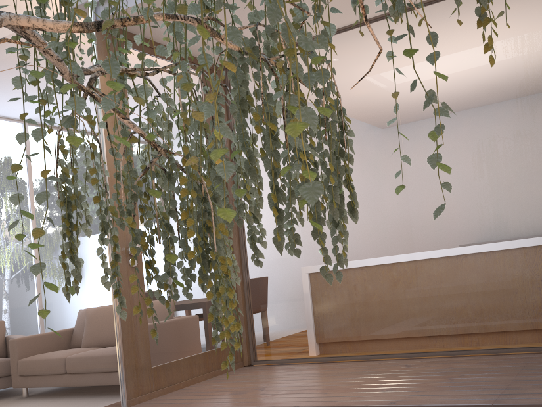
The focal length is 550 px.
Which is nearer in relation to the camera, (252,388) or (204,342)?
(252,388)

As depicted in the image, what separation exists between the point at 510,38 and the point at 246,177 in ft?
8.72

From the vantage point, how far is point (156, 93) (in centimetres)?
429

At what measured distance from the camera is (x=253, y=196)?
165 cm

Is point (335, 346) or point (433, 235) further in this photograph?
point (335, 346)

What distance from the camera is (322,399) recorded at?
2.97 m

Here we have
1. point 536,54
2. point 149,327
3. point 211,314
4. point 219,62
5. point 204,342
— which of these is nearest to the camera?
point 211,314

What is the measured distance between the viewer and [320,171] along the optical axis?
167 inches

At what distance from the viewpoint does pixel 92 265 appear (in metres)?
3.66

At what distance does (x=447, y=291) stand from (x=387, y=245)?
56 cm

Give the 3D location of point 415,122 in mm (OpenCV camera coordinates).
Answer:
(985, -572, 3794)

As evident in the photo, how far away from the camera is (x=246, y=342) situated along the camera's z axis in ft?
14.9

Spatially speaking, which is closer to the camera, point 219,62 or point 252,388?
point 252,388

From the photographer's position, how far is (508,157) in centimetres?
338

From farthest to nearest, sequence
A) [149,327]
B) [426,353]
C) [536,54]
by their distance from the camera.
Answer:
[149,327]
[426,353]
[536,54]

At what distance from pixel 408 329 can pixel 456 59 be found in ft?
6.21

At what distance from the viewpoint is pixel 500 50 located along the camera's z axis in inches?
136

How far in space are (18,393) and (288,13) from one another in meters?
2.75

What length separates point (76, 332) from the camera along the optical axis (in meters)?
3.51

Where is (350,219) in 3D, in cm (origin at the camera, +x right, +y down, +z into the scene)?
(58, 12, 407)

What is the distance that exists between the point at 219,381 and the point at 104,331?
0.90 m

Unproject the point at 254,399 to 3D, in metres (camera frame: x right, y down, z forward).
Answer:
(-0.07, 1.14, 3.27)

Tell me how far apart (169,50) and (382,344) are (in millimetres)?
2831
